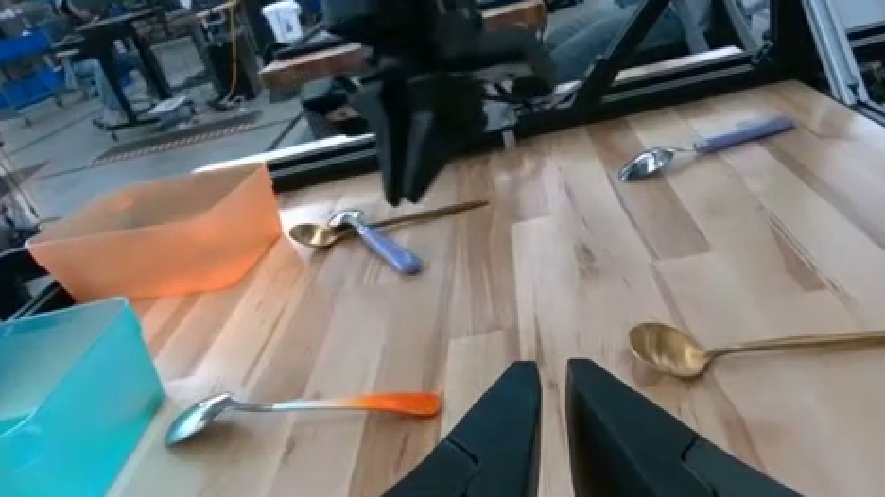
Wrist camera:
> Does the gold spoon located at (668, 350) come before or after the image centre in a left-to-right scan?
after
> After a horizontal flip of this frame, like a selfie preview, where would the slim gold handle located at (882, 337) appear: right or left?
left
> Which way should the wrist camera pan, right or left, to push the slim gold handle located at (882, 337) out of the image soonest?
left
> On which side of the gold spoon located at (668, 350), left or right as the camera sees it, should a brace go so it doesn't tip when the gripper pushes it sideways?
right
